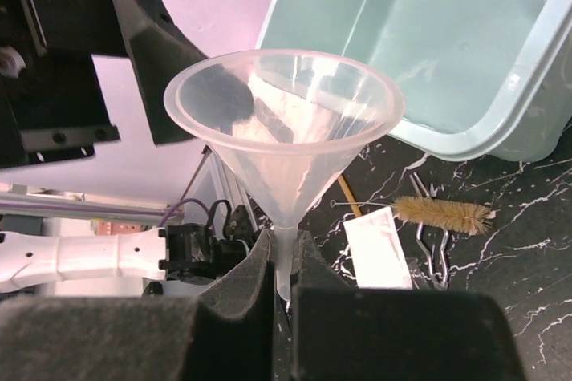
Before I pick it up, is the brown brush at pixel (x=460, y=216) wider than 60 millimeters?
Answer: No.
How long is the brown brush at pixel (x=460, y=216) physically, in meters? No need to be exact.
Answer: About 0.09 meters.
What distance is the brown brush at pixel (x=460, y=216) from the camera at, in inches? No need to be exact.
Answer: I'd say 12 inches.
